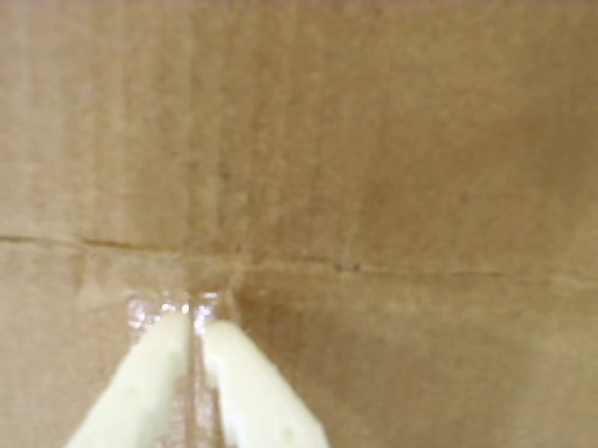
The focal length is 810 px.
Estimate the camera's range to the point at (327, 115). 10.6 cm
What's the camera's distance to the point at (31, 151)? 10.6 cm
Give me the direct distance from the point at (564, 151) to the point at (105, 135). 6.1 cm
